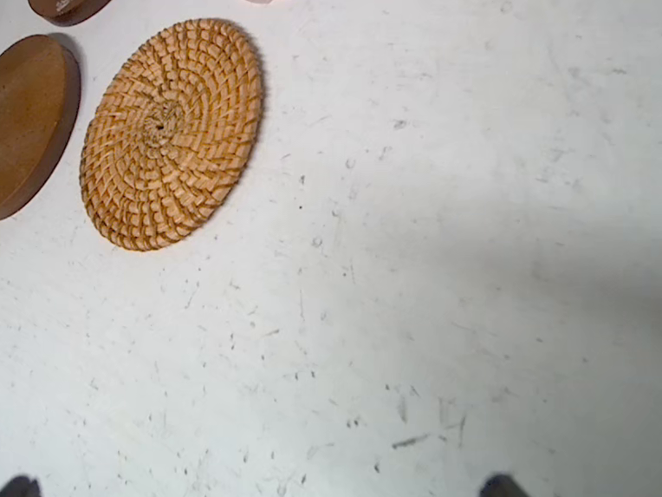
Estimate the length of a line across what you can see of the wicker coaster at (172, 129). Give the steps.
Physical size ≈ 10.7 cm
Edges: (112, 242), (233, 24)
Size in the image = sqrt((233 - 112)^2 + (242 - 24)^2) = 249 px
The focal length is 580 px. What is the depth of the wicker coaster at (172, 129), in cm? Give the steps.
Depth = focal length * physical size / size in the image = 580 * 10.7 / 249 = 24.9 cm
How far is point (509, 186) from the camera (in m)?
0.176
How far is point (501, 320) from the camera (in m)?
0.165
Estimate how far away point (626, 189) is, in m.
0.158
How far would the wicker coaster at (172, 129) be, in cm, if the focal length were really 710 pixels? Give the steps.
Depth = focal length * physical size / size in the image = 710 * 10.7 / 249 = 30.5 cm
